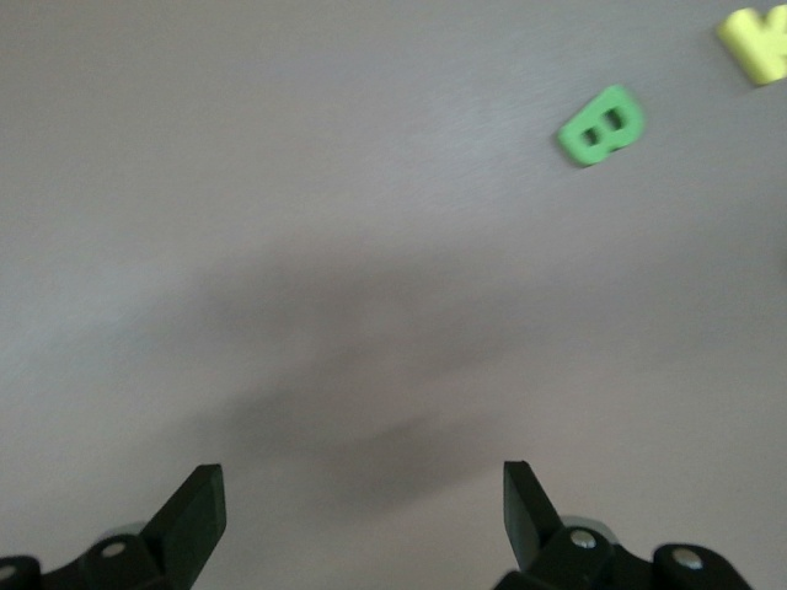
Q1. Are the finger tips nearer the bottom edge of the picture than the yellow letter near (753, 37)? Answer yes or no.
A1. Yes.

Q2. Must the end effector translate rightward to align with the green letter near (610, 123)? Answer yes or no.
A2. yes

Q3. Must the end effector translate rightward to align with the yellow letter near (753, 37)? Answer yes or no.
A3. yes

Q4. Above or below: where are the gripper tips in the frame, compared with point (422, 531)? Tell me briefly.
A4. In the frame, the gripper tips are above point (422, 531).

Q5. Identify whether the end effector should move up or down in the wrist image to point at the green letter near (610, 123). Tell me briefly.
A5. Up, toward the green letter near (610, 123).

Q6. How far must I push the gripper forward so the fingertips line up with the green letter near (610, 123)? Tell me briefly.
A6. Roughly 5.4cm.

